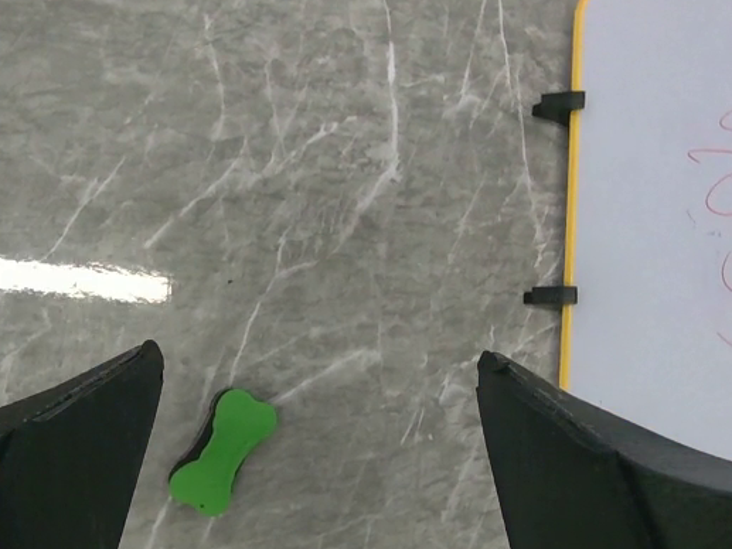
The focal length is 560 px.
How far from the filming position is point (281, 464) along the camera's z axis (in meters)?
0.351

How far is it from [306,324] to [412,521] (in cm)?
15.5

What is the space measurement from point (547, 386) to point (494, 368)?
0.076ft

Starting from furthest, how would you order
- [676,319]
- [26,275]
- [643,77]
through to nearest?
[643,77] > [676,319] > [26,275]

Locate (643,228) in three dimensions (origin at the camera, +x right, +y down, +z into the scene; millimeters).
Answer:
(183, -30, 374)

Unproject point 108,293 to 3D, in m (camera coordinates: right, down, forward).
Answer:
(-0.156, 0.012, 0.326)

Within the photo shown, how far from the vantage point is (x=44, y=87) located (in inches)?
12.84

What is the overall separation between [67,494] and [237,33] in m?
0.342

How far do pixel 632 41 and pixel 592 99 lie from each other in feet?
0.150

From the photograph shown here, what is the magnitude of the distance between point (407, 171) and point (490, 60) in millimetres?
119

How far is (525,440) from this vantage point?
110 mm

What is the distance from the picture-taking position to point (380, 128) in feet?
1.312

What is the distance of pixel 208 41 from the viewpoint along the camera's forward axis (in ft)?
1.194

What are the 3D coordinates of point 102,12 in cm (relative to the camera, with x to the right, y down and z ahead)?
(-16.5, -16.4, 34.3)

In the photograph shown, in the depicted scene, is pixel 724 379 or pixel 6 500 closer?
pixel 6 500

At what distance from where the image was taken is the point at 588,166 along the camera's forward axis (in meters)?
0.407

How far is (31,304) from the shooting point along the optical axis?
31.1 centimetres

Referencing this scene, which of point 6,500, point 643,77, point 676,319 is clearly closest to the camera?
point 6,500

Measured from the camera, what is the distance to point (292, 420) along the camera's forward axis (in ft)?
1.169

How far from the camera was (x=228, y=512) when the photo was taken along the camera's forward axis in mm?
336

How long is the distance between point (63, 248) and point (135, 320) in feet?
0.196

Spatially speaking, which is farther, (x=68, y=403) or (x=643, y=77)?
(x=643, y=77)
